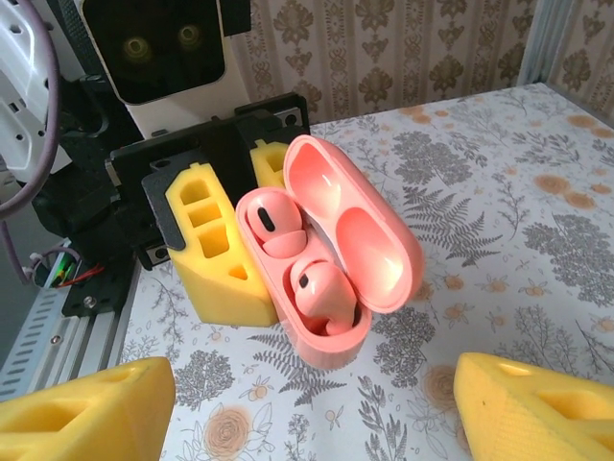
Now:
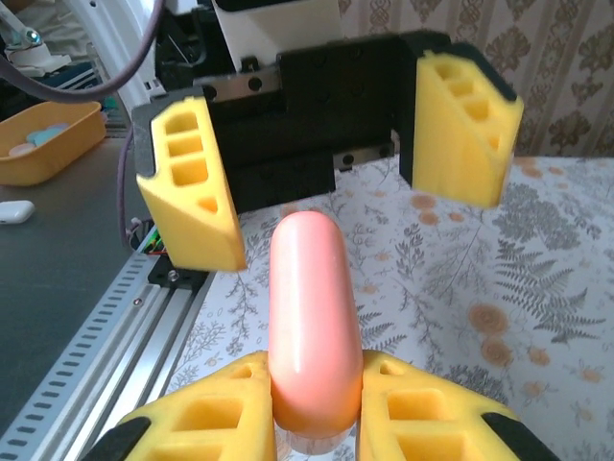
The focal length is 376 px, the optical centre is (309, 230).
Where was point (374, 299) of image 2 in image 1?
hidden
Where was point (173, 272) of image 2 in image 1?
[89, 298]
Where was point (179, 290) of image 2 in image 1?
[101, 315]
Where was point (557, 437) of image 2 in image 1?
[479, 346]
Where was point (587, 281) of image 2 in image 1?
[483, 205]
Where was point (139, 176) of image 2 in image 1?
moved
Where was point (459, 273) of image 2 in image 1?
hidden
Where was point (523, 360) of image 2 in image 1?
[441, 289]
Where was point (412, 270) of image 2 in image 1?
hidden
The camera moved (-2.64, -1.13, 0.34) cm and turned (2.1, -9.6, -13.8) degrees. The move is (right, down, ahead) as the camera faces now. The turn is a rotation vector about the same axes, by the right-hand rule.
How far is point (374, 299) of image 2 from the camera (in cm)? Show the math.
Same point in image 1: hidden, so can't triangulate
Depth ≈ 43.2 cm
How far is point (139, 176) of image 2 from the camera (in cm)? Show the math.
Same point in image 1: it moved, so can't triangulate
Depth ≈ 11.2 cm
